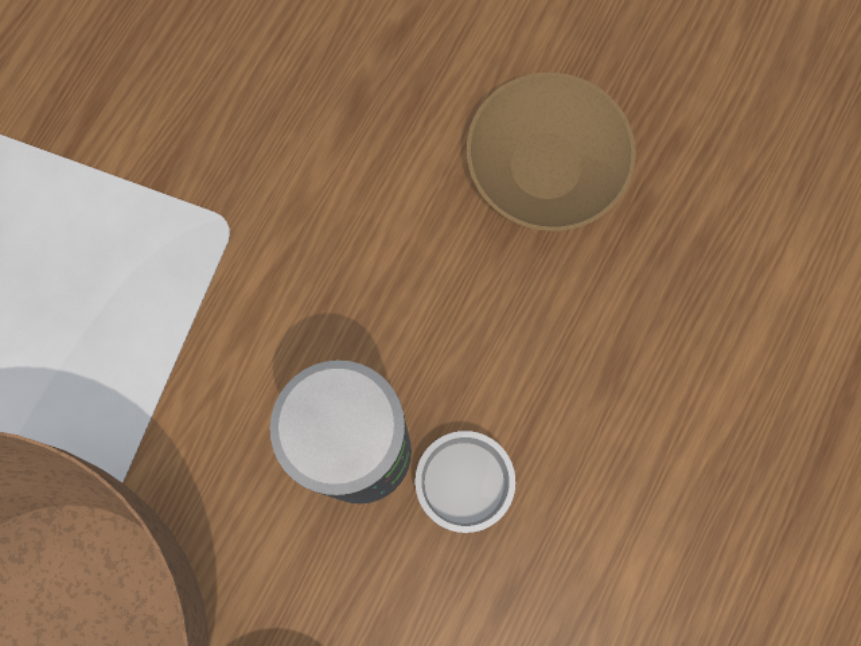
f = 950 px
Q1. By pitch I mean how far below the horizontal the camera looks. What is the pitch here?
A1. 78 deg.

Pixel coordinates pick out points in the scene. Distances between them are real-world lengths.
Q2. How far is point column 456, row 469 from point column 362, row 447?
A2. 0.134 m.

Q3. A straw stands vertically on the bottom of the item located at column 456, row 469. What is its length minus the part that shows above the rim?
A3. 0.017 m.

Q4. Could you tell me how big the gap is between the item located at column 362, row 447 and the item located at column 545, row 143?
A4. 0.117 m.

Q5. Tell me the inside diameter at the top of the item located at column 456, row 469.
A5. 0.044 m.

